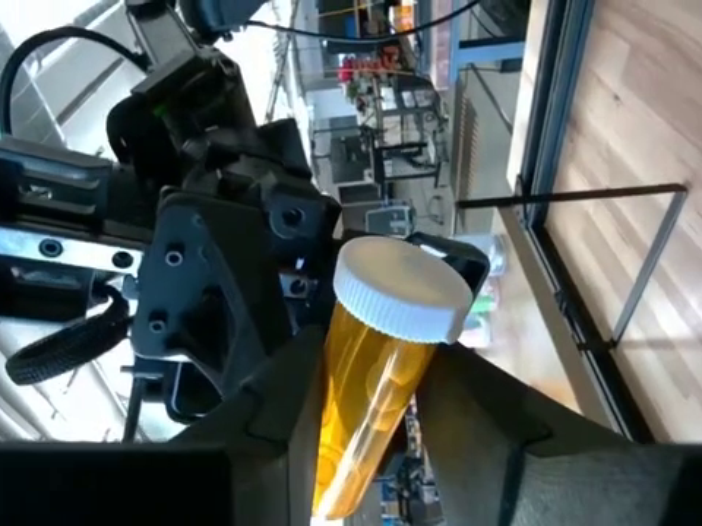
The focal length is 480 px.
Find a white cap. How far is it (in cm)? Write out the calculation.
Pixel: (399, 290)
Edge pixels: (337, 264), (466, 315)
Apparent size = √((466 − 337)² + (315 − 264)²) = 139 px
Physical size ≈ 2.5 cm
Distance = focal length × physical size ÷ apparent size = 480 × 2.5 ÷ 139 = 8.6 cm
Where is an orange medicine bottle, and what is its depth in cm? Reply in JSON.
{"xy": [367, 387], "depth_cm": 9.1}
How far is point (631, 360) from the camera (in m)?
0.475
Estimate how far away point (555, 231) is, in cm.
65.0
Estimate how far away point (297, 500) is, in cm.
6.3
